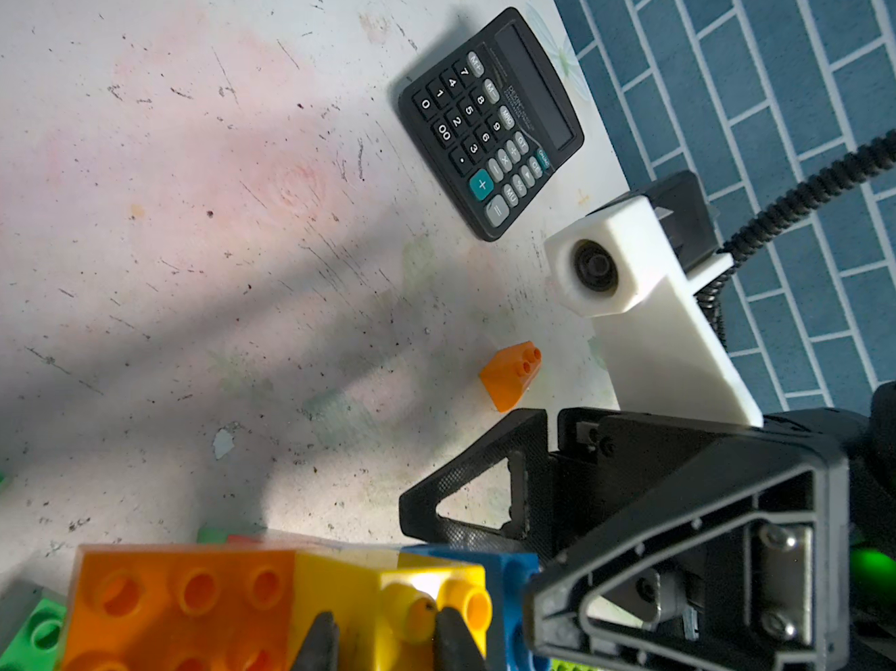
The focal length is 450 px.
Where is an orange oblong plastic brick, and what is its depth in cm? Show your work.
Position in the image: (506, 376)
Opposite edges: (491, 396), (534, 346)
Apparent size = √((534 - 491)² + (396 - 346)²) = 66 px
True size ≈ 4.3 cm
Distance = focal length × true size / apparent size = 450 × 4.3 / 66 = 29.3 cm
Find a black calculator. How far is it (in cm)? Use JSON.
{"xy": [489, 117], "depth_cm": 34.4}
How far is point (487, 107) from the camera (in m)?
0.343
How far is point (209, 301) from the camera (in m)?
0.216
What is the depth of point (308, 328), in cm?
24.4
